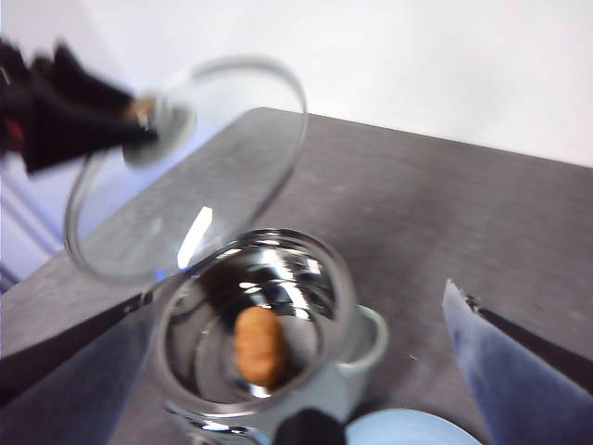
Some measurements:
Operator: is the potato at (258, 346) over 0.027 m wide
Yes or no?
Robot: Yes
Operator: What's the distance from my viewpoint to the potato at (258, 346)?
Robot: 0.459 m
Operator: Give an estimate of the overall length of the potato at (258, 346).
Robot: 0.090 m
